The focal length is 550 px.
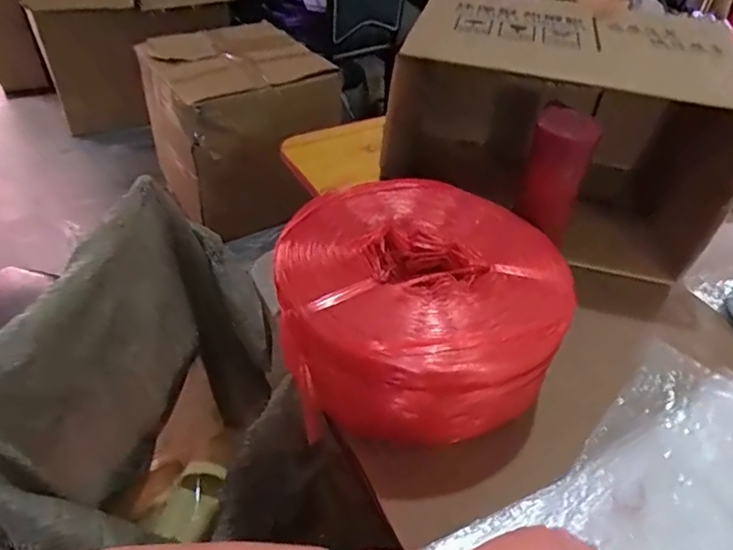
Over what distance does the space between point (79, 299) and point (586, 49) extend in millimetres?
670

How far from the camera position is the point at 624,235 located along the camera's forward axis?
2.667ft

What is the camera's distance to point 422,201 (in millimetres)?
617

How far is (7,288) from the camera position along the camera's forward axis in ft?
3.298

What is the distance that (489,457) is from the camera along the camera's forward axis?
53.6cm

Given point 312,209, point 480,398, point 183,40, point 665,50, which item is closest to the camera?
point 480,398

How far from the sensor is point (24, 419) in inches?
24.64

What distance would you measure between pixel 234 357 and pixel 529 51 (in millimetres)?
701

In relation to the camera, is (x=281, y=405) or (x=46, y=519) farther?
(x=281, y=405)

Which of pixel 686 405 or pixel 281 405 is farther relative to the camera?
pixel 281 405

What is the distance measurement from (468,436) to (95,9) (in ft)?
5.637

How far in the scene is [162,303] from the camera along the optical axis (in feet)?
2.879

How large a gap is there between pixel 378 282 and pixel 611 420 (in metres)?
0.249

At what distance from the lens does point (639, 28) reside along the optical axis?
72.7cm

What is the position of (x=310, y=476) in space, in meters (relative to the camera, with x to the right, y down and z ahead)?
(-0.063, 0.226, 0.622)

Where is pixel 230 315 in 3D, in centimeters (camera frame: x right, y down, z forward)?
(-23.6, 7.1, 96.0)

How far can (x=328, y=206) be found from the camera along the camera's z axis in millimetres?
597

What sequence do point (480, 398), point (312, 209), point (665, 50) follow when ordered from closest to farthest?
point (480, 398)
point (312, 209)
point (665, 50)

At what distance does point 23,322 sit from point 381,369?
0.402 metres

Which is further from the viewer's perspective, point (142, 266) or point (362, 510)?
point (142, 266)

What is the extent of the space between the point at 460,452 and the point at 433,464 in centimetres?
2.9

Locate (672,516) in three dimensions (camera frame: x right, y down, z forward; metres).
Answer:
(0.254, 0.201, 0.460)

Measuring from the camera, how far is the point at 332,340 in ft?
1.607
